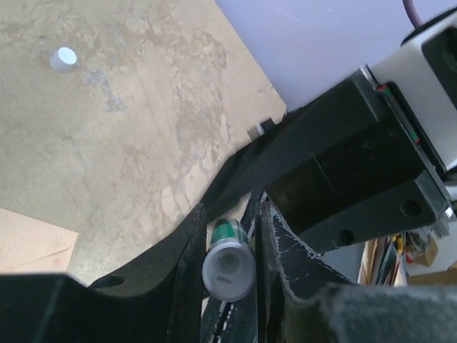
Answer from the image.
Would the gripper have to move left or right to meet the small white cap at (62, 60)? -> left
How far does the arm still need to advance before the fingertips are even with the small white cap at (62, 60)? Answer in mm. -> 236 millimeters
